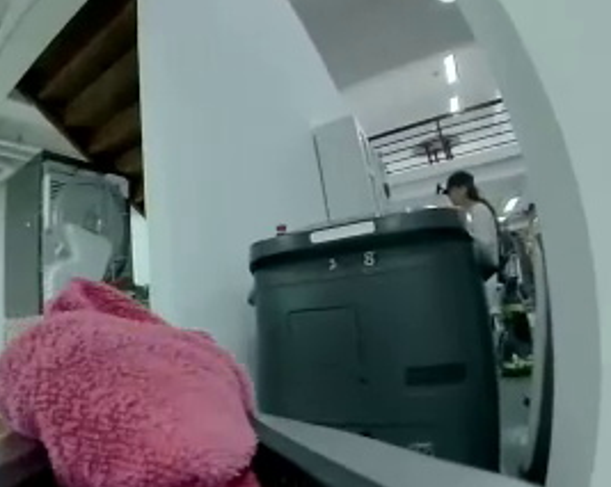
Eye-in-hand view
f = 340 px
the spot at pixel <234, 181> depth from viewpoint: 1.21 m
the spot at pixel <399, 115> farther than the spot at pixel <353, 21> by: 1.01 m
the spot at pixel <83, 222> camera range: 1.48 m
